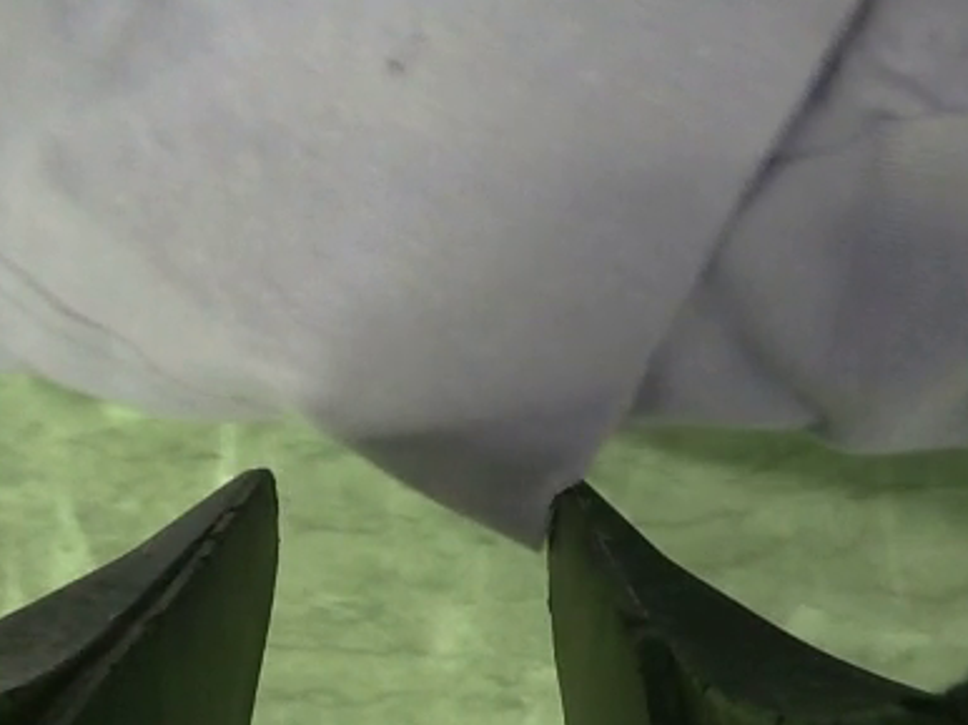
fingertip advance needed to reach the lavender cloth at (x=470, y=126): 32 millimetres
